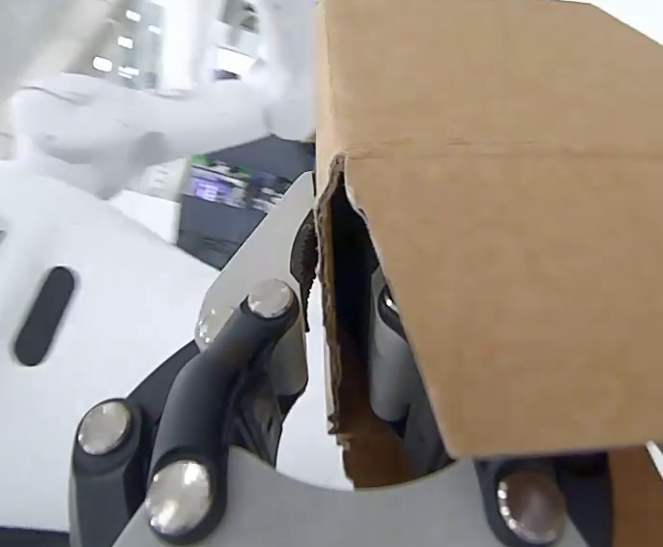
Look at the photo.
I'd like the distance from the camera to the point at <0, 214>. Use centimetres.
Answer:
About 34.3 cm.
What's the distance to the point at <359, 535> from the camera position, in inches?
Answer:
About 2.5 in.
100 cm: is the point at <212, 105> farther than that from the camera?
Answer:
Nope.
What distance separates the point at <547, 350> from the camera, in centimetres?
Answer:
About 6.9 cm.
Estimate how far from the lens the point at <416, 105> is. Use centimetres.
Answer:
About 10.3 cm.
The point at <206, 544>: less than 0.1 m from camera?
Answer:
Yep.
